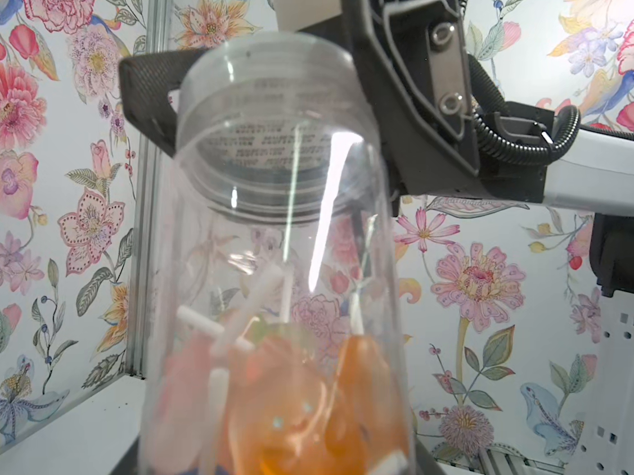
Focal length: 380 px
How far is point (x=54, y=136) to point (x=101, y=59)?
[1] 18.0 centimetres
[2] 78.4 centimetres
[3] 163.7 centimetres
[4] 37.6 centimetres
[1]
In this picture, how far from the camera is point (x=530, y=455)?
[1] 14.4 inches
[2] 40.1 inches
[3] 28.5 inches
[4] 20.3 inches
[3]
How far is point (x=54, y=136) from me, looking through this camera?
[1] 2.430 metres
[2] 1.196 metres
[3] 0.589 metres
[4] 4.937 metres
[3]
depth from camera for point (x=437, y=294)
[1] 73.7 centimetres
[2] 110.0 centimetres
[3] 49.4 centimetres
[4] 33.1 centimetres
[1]
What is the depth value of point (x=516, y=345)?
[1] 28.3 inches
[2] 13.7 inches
[1]
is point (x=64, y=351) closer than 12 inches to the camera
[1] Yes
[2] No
[2]
